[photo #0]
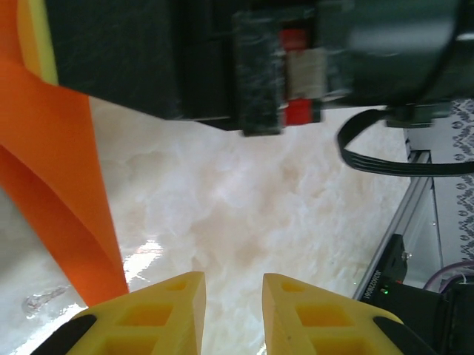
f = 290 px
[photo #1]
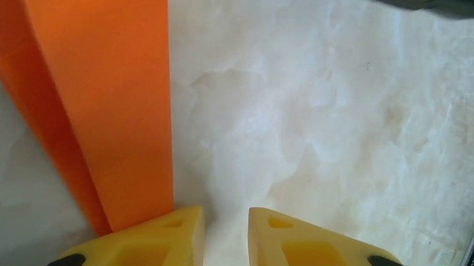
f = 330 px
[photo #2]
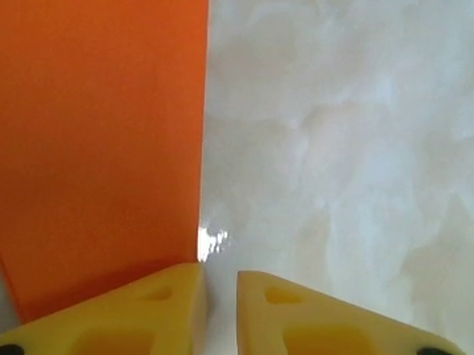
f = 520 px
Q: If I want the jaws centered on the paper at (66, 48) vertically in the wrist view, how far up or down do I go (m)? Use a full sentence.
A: Relative to where the jaws point in the wrist view, the paper at (66, 48) is 0.044 m up.
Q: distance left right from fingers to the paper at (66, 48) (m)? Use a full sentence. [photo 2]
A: The off-center distance of the paper at (66, 48) from the gripper centerline is 0.024 m to the left.
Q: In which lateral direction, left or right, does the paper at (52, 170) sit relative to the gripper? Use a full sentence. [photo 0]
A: To reach the paper at (52, 170), the hand has to go left.
